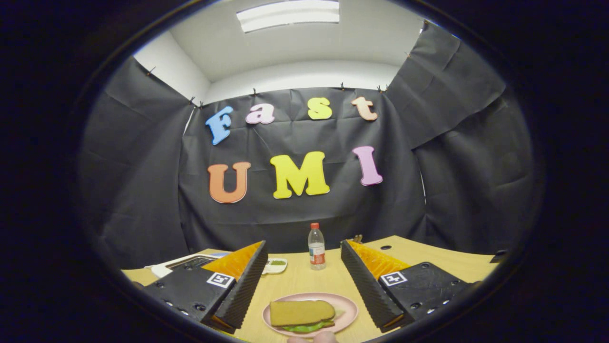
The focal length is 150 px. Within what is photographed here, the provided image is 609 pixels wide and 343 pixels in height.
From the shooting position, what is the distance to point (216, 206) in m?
0.870

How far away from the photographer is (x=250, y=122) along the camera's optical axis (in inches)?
42.24

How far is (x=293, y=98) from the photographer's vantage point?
1148mm

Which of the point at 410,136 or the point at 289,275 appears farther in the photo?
the point at 410,136

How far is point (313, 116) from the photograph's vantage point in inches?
43.94

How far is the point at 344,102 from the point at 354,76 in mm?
635

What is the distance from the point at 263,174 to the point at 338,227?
0.636m

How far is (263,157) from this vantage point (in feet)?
3.339

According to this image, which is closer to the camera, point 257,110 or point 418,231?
point 418,231

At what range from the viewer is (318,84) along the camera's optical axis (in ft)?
4.293

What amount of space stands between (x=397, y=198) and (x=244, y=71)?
240.9cm

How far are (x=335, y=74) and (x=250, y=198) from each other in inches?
66.80

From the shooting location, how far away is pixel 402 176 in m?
0.968

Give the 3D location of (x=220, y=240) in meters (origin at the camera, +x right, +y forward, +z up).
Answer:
(-0.590, 0.794, -0.509)

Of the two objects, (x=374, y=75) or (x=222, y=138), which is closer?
(x=222, y=138)

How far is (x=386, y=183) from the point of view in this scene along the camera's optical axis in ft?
3.270

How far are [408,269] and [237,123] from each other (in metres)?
1.303

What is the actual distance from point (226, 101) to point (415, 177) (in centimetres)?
176.0

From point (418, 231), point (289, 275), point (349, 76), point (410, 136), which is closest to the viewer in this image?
point (289, 275)

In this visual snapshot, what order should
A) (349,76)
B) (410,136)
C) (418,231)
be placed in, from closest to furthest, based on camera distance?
1. (418,231)
2. (410,136)
3. (349,76)

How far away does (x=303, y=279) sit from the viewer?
41.6 cm

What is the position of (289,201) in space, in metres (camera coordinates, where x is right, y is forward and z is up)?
(-0.121, 0.952, -0.199)

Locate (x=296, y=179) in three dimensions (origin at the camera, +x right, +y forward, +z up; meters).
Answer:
(-0.081, 0.993, -0.045)
